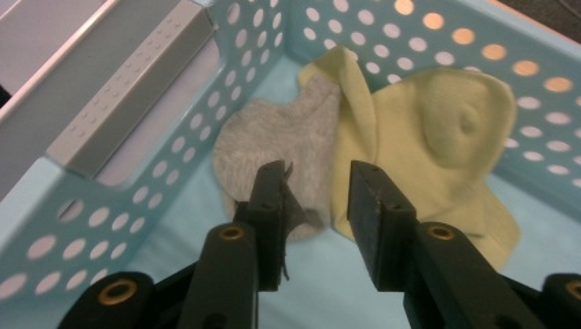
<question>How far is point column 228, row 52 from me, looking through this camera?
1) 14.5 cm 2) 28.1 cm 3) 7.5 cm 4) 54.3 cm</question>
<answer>1) 14.5 cm</answer>
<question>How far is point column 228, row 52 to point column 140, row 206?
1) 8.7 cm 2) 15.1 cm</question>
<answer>1) 8.7 cm</answer>
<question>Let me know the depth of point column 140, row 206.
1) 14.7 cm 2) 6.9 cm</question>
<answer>1) 14.7 cm</answer>
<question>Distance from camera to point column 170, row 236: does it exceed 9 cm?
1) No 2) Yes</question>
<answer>2) Yes</answer>
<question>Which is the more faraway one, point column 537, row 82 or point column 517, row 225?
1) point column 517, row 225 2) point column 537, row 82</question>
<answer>1) point column 517, row 225</answer>
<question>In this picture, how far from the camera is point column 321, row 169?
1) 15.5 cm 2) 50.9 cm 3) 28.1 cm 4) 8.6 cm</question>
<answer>1) 15.5 cm</answer>
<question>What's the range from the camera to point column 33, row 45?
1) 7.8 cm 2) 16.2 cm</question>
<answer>2) 16.2 cm</answer>
